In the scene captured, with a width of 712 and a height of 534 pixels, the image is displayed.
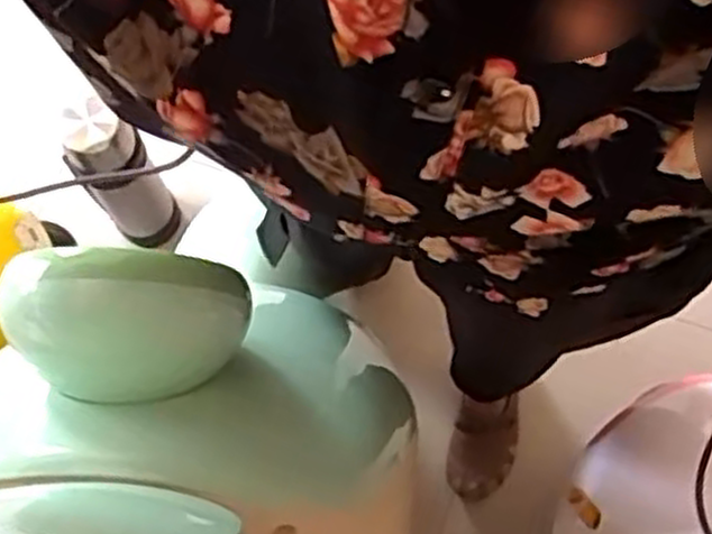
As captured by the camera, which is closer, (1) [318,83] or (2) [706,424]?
(1) [318,83]

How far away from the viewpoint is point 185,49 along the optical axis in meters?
0.30

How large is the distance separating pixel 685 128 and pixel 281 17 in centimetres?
12.6

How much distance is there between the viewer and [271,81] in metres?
0.30

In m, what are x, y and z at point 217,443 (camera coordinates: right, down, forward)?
(-0.080, 0.103, 0.503)

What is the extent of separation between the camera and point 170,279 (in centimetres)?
51.2

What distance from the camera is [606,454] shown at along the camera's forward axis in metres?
1.04

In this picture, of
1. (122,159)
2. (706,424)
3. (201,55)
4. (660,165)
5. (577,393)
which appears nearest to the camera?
(660,165)

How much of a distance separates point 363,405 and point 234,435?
23.1cm

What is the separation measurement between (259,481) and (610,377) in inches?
36.02

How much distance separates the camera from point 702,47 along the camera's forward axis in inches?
9.23

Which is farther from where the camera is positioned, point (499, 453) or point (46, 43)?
point (499, 453)

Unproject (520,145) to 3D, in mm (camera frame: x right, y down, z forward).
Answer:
(51, -37, 273)

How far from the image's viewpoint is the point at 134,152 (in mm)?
1222

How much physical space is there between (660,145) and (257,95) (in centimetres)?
13.4

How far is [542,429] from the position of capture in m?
1.36

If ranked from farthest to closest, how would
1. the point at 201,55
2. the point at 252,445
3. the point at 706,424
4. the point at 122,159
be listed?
the point at 122,159 > the point at 706,424 > the point at 252,445 > the point at 201,55

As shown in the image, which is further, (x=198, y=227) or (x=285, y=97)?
(x=198, y=227)

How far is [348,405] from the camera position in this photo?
71.9 cm

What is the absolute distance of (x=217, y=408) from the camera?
51.3 cm

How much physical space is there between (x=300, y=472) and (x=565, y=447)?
2.986 feet

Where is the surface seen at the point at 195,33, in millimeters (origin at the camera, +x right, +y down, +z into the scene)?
(-54, -79, 294)

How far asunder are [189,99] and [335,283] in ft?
2.56
